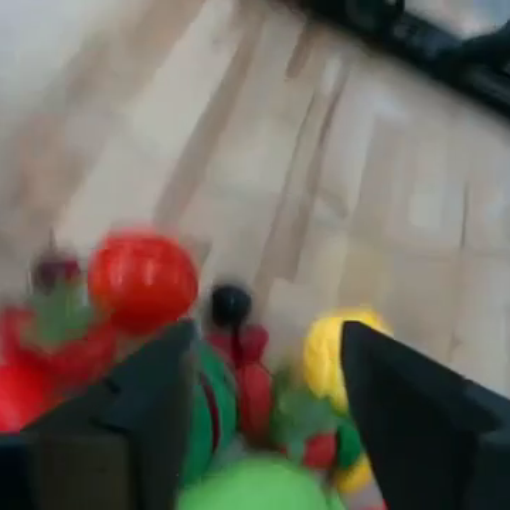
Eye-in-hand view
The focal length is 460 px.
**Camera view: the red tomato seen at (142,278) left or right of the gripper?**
left

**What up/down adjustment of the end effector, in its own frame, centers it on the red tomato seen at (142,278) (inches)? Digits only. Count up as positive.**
-0.9

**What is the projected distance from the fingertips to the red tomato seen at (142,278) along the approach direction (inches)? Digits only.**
3.8

